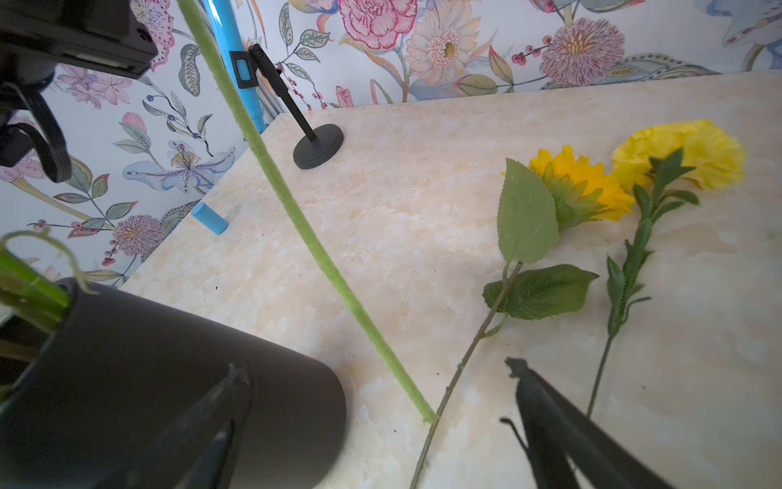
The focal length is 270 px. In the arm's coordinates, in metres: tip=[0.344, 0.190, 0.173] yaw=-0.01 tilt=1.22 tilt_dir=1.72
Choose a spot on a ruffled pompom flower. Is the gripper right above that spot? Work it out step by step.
Ruffled pompom flower: pixel (694, 152)
Spot straight below the gripper: (463, 447)
Error right in the image: about 0.223 m
Error up in the image: about 0.170 m
Image right, in the arm's axes = (cos(yaw), sin(yaw)) = (cos(-0.01), sin(-0.01)) = (1.000, -0.010)
Image up, in the arm's axes = (-sin(yaw), cos(yaw)) = (0.010, 1.000)
Move = error right * image right + error up * image up = 0.223 * (1.000, -0.010) + 0.170 * (0.010, 1.000) = (0.225, 0.168) m
New position = tip + move = (0.344, 0.190) + (0.225, 0.168) = (0.569, 0.358) m
Distance to move = sqrt(0.225^2 + 0.168^2) = 0.281 m
Lined up (within 0.02 m)? 0.281 >= 0.02, so no
